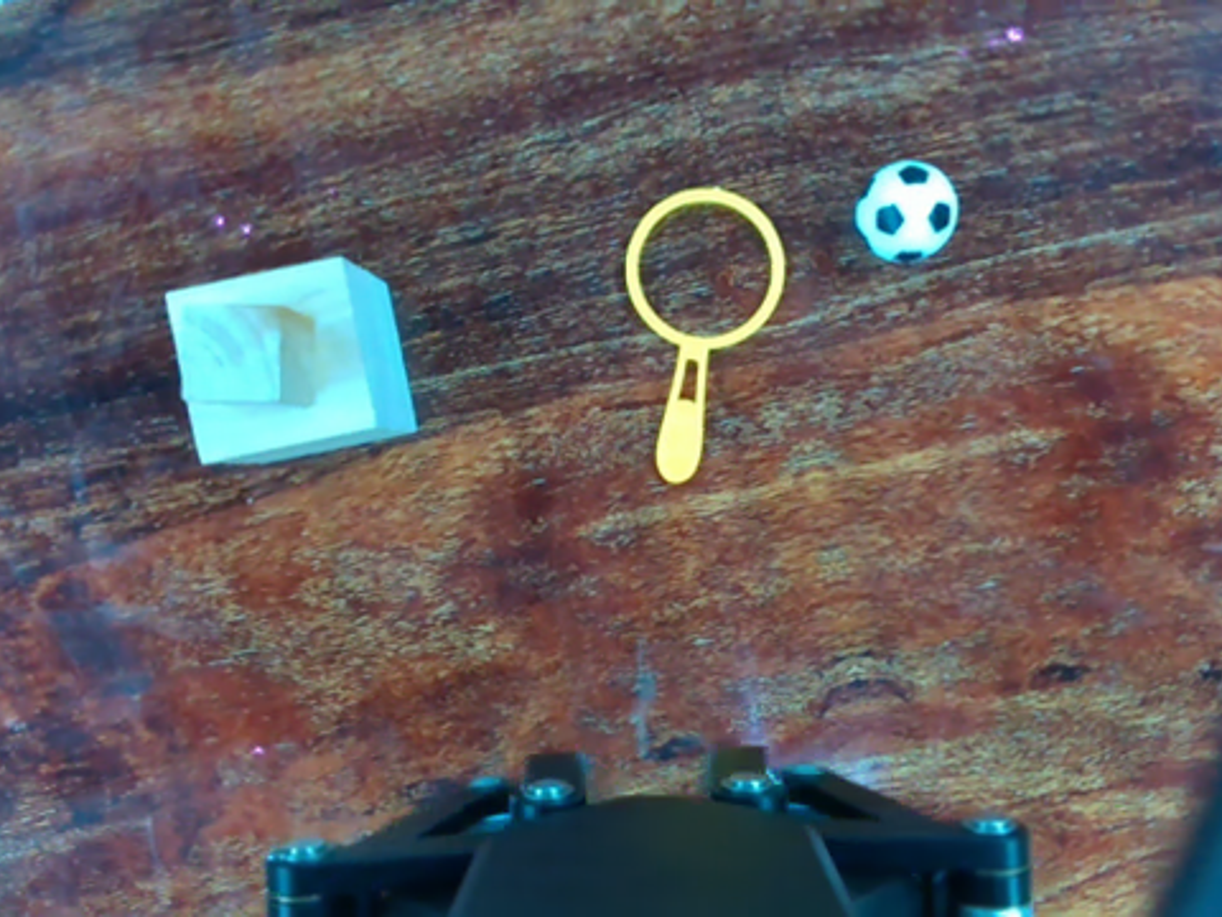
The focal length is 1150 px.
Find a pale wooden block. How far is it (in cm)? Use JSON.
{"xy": [291, 362], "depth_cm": 35.1}
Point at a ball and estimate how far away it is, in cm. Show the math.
Pixel: (910, 210)
Opposite edges: (881, 255), (936, 169)
Size in the image = √((936 − 881)² + (255 − 169)²) = 102 px
True size ≈ 3.3 cm
Distance = focal length × true size / size in the image = 1150 × 3.3 / 102 = 37.2 cm
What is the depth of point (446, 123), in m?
0.426
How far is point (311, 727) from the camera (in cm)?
43.1
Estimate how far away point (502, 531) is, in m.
0.428
